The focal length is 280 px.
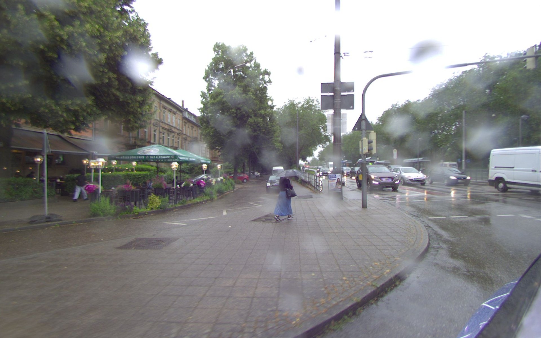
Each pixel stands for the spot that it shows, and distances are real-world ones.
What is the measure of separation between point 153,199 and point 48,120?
5.12m

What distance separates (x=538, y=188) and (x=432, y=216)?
9383 millimetres

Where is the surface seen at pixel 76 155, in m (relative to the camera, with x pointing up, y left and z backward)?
(0.89, 17.44, -25.65)

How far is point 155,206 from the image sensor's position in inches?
502

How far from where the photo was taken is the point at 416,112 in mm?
74381

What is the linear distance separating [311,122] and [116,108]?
5031 centimetres

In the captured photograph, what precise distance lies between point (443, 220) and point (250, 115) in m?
27.9

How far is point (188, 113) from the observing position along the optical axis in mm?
59559

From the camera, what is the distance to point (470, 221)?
25.8 feet

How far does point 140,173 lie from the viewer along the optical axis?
75.3 ft

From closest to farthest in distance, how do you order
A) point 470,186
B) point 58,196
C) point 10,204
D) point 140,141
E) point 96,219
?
point 96,219 < point 10,204 < point 58,196 < point 470,186 < point 140,141

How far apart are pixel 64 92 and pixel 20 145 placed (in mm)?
5972

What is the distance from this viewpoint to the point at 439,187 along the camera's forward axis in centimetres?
1904

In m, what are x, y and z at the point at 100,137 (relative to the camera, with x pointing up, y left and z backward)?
(2.73, 17.05, -28.60)

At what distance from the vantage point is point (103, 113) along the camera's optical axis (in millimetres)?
14097

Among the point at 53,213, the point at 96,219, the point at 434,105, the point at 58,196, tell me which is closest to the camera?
the point at 96,219

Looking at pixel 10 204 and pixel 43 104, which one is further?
pixel 10 204

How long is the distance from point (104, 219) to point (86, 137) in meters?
20.3

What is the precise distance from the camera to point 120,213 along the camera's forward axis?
11136 millimetres

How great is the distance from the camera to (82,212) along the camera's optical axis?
1129 cm

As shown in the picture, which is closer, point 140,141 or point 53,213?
point 53,213

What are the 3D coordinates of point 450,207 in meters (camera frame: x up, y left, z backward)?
(-1.49, -6.83, -10.41)

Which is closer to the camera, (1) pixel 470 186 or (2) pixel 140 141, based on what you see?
(1) pixel 470 186
